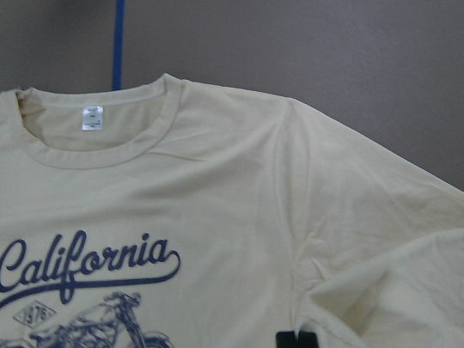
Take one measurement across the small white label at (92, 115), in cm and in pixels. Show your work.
True span ≈ 2.6 cm
Endpoints: (92, 106), (92, 130)
Apparent span = 130 - 106 = 24 px
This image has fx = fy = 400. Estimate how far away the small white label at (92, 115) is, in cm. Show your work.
Distance = focal length × true span / apparent span = 400 × 2.6 / 24 = 43.3 cm
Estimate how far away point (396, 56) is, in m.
0.42
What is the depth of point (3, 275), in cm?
37.5
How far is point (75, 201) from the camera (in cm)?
39.3
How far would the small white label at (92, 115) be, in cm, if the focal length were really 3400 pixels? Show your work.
Distance = focal length × true span / apparent span = 3400 × 2.6 / 24 = 368.3 cm
